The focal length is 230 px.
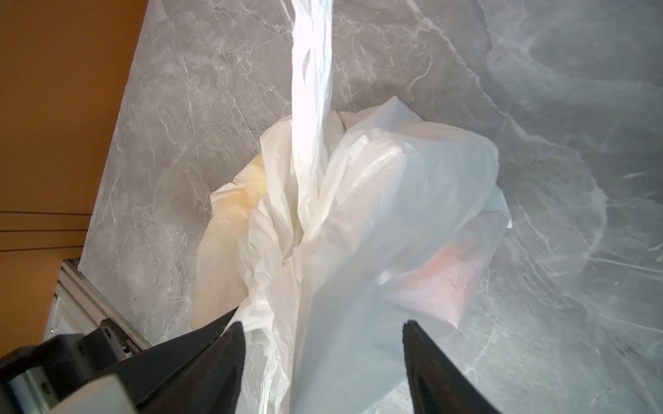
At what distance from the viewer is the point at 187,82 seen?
399 mm

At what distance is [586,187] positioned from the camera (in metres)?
0.184

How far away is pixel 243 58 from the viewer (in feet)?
1.148

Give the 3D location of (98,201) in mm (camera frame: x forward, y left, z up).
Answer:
(488, 474, -3)

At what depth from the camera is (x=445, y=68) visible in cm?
23.4

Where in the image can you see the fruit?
[441, 276]

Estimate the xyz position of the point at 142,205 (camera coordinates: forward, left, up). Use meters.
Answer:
(0.421, 0.329, -0.010)

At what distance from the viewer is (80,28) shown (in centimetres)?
43.5

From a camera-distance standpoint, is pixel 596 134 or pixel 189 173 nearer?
pixel 596 134

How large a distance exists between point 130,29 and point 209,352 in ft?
2.193

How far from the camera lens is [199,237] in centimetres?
35.3

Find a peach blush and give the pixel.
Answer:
[247, 193]

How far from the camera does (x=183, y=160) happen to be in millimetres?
384

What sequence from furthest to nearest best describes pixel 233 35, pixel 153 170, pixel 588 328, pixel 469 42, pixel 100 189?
pixel 100 189 → pixel 153 170 → pixel 233 35 → pixel 469 42 → pixel 588 328

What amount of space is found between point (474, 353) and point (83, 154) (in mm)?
720

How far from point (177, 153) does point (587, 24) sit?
51.1 cm

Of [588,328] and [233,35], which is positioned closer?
[588,328]

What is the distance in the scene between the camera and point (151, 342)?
0.376 metres

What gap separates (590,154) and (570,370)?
158 millimetres
